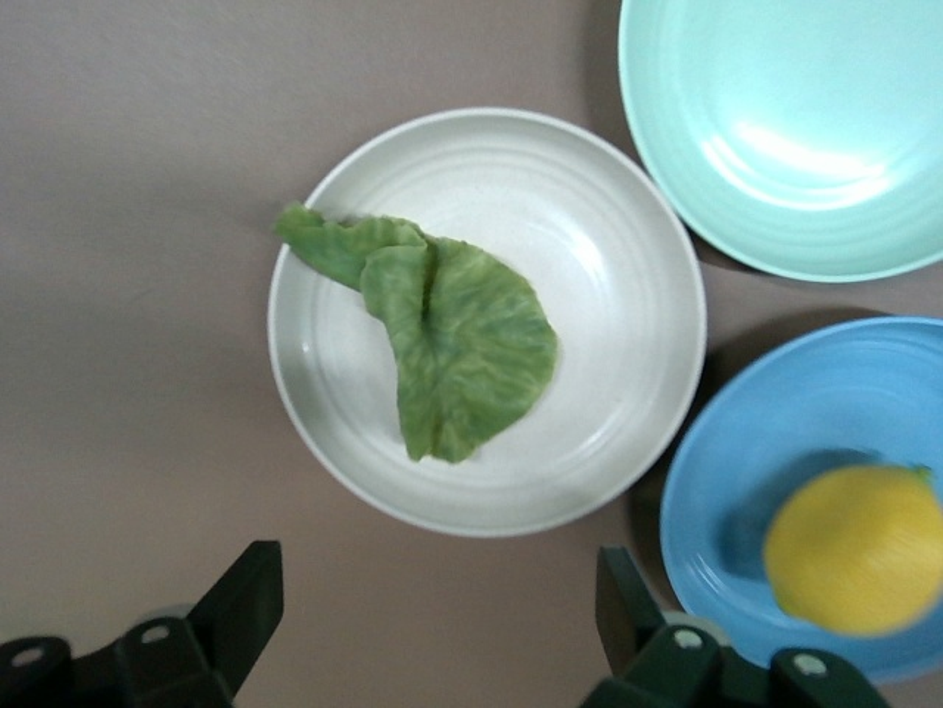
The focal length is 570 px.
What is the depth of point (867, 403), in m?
0.28
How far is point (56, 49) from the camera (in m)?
0.26
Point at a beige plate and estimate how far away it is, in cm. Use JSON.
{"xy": [619, 295], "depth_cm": 26.9}
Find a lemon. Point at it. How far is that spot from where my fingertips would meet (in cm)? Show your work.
Where the fingertips would meet: at (440, 576), depth ~ 16.4 cm
Lemon: at (855, 550), depth ~ 24.2 cm
Ahead = object depth - fingertip depth = 24.2 - 16.4 = 7.8 cm
Right of the fingertips ~ 17.3 cm
Down from the fingertips ~ 1.9 cm
Distance = sqrt(ahead**2 + right**2 + down**2) = sqrt(7.8**2 + 17.3**2 + 1.9**2) = 19.1 cm
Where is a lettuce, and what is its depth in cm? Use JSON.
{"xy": [458, 339], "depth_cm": 27.1}
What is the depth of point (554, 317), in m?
0.28
